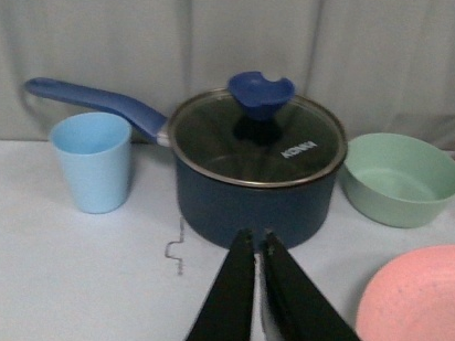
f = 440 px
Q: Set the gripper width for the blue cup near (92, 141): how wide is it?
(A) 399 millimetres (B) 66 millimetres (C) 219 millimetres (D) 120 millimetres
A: B
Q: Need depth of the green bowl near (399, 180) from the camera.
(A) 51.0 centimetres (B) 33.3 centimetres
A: A
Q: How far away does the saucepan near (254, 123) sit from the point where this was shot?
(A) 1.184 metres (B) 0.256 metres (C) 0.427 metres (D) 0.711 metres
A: C
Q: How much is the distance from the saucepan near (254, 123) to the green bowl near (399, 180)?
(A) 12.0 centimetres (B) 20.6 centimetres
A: B
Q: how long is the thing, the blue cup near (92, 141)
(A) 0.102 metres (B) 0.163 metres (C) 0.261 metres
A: A
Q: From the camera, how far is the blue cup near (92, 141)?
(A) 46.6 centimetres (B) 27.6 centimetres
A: A
